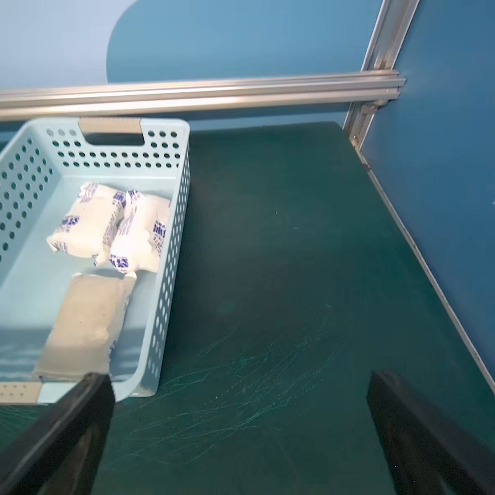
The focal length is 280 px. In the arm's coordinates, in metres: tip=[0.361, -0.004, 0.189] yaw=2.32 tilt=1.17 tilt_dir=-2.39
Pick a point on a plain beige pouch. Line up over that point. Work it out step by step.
Plain beige pouch: pixel (88, 325)
Going straight down, the gripper lands at: (233, 448)
Gap right in the image ≈ -0.134 m
Gap up in the image ≈ 0.079 m
Image right, in the arm's axes = (cos(yaw), sin(yaw)) = (cos(2.32), sin(2.32)) = (-0.681, 0.732)
Image up, in the arm's axes = (-sin(yaw), cos(yaw)) = (-0.732, -0.681)
Move = gap right * image right + gap up * image up = -0.134 * (-0.681, 0.732) + 0.079 * (-0.732, -0.681) = (0.033, -0.152) m
Goal = tip + move = (0.361, -0.004) + (0.033, -0.152) = (0.394, -0.156) m
Distance to move = sqrt(0.033^2 + (-0.152)^2) = 0.156 m
Lined up before moving (within 0.02 m)? 0.156 >= 0.02, so no
